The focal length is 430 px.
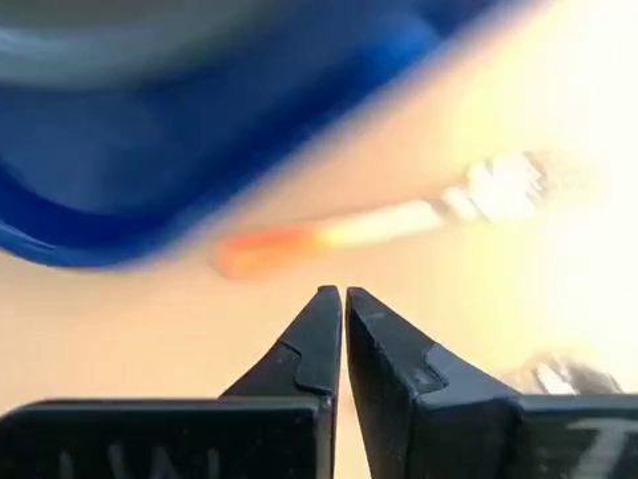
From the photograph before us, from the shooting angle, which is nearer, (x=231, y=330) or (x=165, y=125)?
(x=165, y=125)

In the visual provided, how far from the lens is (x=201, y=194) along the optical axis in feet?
0.635

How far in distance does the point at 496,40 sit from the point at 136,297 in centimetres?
22.8

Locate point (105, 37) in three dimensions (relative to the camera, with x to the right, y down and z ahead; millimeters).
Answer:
(-89, -84, 178)

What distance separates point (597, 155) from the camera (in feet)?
0.846

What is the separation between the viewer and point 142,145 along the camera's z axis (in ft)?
0.634

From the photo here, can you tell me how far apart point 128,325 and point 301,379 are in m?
0.184

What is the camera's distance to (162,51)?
0.185 metres

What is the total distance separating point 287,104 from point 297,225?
0.061 metres

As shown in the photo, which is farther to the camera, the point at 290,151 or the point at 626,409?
the point at 290,151

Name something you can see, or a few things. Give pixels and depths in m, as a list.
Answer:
- fork [420, 212]: 0.239 m

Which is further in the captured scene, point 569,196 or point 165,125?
point 569,196

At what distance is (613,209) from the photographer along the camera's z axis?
0.886 ft

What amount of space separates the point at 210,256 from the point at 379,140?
0.345 feet

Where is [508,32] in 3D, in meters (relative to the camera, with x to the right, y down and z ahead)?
(0.099, -0.108, 0.227)

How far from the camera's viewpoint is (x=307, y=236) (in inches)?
8.98

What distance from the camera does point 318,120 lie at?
0.640ft

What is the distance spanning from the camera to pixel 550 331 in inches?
11.08
